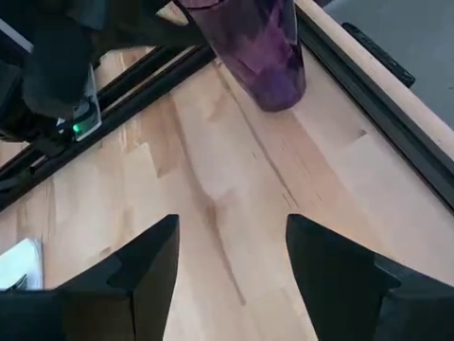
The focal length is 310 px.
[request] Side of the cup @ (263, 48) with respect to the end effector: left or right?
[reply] right
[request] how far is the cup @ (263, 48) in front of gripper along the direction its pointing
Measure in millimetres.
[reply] 179 millimetres
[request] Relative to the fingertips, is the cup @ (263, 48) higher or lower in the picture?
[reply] higher
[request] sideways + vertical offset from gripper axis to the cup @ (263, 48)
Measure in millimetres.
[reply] right: 40 millimetres, up: 63 millimetres
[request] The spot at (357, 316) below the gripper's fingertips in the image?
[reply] yes
